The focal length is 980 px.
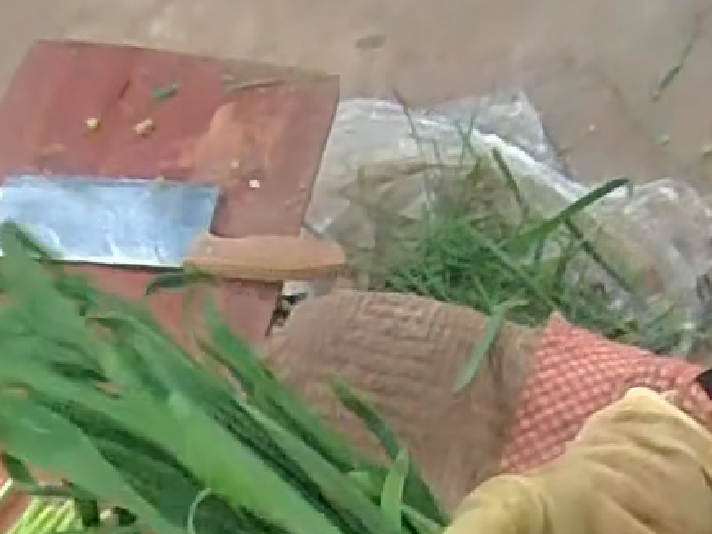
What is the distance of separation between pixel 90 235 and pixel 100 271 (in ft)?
0.115

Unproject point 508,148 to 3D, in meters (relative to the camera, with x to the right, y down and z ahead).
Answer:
(0.177, -0.138, 1.145)

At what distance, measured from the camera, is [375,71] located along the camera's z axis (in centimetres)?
137.0

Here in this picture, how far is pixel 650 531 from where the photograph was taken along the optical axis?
0.384 metres

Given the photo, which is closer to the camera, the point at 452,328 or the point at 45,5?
the point at 452,328

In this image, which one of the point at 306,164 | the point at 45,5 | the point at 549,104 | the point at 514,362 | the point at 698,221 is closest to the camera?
the point at 514,362

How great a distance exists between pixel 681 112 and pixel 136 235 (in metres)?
0.812

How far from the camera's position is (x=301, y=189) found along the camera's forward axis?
750 millimetres

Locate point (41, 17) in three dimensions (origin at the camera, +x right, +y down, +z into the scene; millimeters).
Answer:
(-460, -366, 1432)

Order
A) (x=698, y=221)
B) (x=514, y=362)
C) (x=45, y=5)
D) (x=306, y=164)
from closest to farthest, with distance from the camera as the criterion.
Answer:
(x=514, y=362) < (x=306, y=164) < (x=698, y=221) < (x=45, y=5)

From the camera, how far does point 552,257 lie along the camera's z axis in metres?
1.053

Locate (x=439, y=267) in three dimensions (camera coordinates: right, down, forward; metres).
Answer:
(0.090, 0.001, 1.061)

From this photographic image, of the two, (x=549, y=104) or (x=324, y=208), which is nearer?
(x=324, y=208)

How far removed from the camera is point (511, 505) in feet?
1.171

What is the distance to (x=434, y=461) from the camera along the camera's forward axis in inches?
20.18

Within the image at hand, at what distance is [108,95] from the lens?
800 mm

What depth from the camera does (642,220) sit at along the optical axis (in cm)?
107.1

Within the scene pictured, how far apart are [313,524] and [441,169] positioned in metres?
0.889

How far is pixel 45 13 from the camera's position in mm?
1430

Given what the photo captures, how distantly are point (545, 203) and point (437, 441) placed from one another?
65.4 cm

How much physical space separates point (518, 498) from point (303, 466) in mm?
80

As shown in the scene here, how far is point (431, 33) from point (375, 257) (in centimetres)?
47.9

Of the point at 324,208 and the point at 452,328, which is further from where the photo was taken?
the point at 324,208
